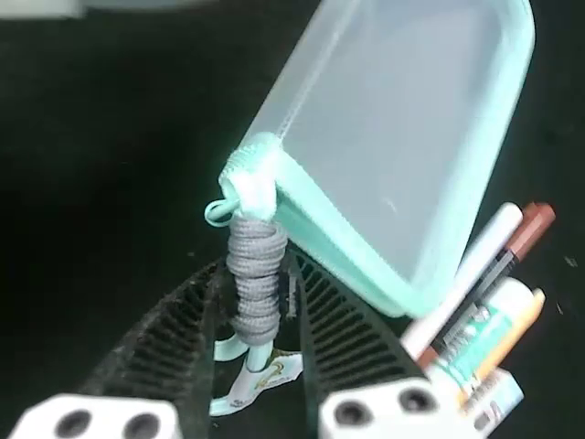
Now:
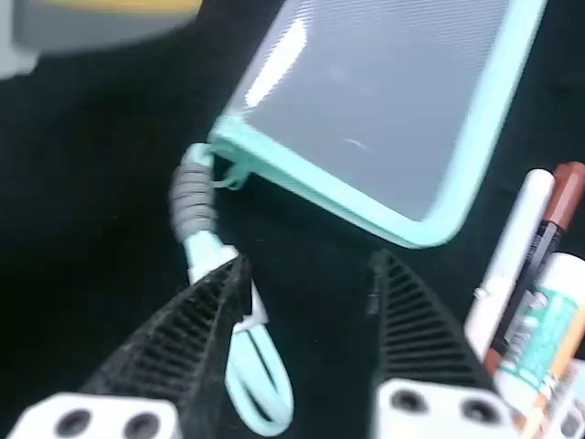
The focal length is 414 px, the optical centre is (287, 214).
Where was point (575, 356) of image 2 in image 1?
[499, 365]
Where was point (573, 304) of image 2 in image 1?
[509, 322]
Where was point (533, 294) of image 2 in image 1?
[477, 307]
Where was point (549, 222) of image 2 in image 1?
[508, 250]
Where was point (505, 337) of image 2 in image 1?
[445, 338]
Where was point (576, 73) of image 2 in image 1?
[567, 124]
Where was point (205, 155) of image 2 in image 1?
moved
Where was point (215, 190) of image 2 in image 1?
moved
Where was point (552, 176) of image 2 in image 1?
[521, 213]
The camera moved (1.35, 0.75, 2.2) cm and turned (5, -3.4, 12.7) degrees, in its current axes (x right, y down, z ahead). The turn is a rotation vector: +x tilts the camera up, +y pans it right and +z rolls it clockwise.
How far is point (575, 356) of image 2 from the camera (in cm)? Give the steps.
Same point in image 1: (499, 365)
Lens distortion: small
Without the rotation = (499, 365) rotated by (-5, 3.4, -12.7) degrees = (573, 356)
Parallax in x = 573 - 575 = -2 px, too small to triangulate
Depth ~ 21.3 cm
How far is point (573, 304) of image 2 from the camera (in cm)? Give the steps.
Same point in image 1: (509, 322)
Lens distortion: small
Without the rotation = (509, 322) rotated by (-5, 3.4, -12.7) degrees = (571, 308)
Parallax in y = 308 - 304 = 4 px, too small to triangulate
Depth ~ 20.3 cm
